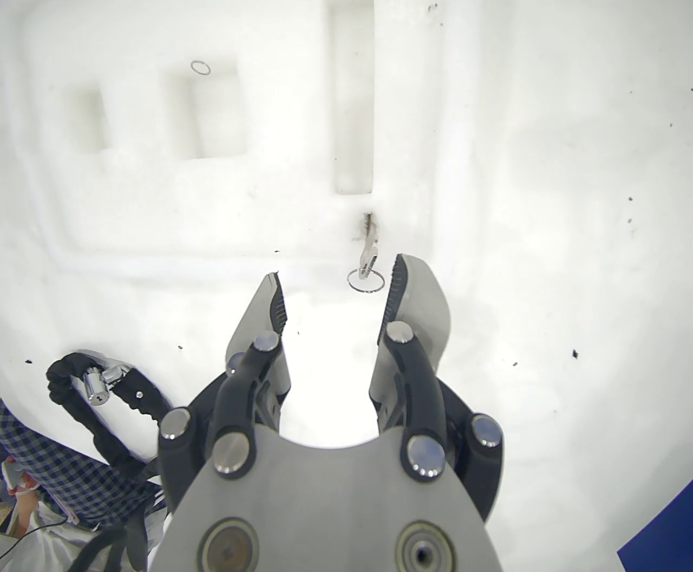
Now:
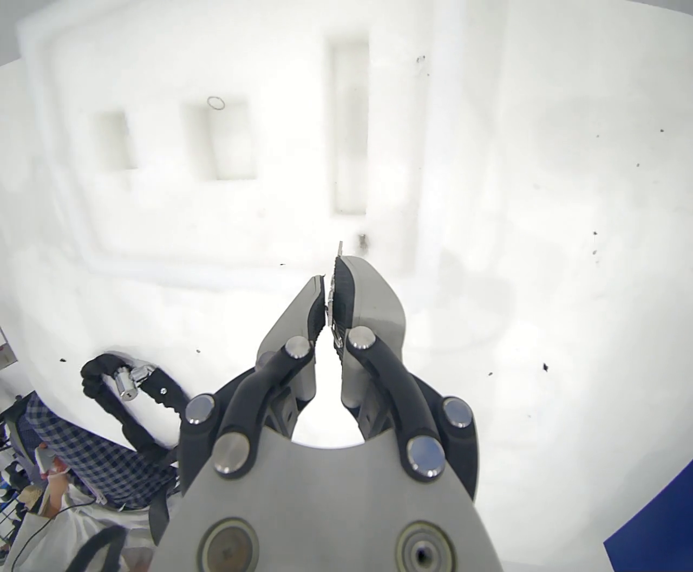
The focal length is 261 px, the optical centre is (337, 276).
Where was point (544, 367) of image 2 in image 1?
[574, 354]
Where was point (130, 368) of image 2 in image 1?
[101, 369]
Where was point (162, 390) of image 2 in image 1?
[138, 394]
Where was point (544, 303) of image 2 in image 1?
[574, 280]
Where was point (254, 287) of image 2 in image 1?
[248, 264]
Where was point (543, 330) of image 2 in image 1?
[571, 312]
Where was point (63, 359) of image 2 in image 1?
[29, 361]
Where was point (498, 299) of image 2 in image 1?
[524, 278]
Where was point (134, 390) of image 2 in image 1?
[105, 393]
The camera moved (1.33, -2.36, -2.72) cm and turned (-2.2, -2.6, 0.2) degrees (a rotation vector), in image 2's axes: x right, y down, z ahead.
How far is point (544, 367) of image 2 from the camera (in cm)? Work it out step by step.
Match in image 1: (574, 354)
Lens distortion: too large to triangulate
Depth ≈ 20.6 cm
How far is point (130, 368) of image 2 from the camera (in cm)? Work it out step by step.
Match in image 1: (101, 369)
Lens distortion: too large to triangulate
Depth ≈ 33.2 cm
